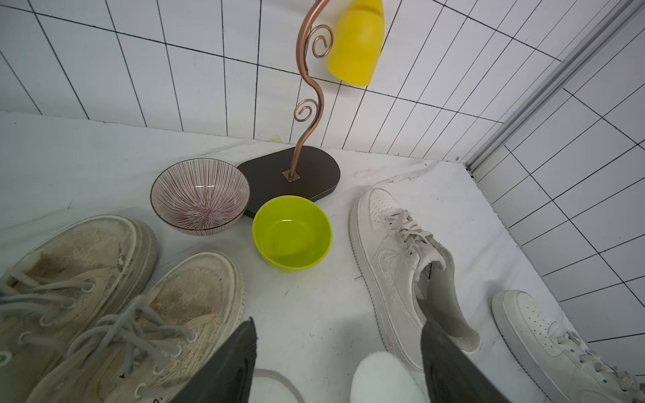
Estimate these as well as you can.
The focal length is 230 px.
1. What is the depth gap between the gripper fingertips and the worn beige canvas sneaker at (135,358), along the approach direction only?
Roughly 4.5 cm
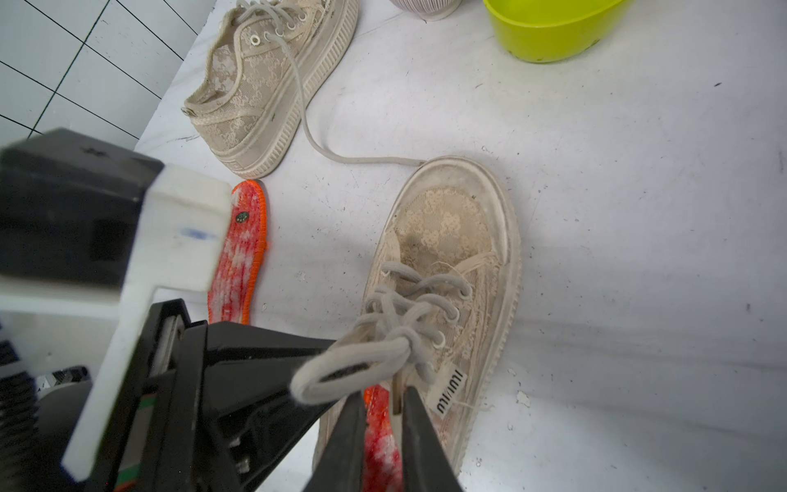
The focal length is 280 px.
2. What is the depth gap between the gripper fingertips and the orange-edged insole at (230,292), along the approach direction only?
Roughly 17.2 cm
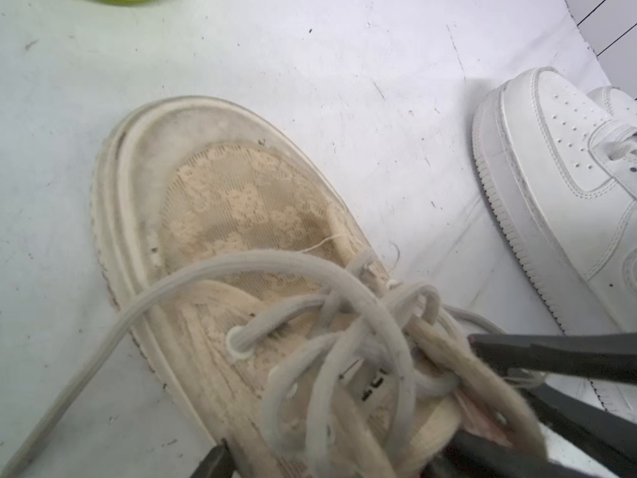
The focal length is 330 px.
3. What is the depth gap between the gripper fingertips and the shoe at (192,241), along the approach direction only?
Roughly 4.6 cm
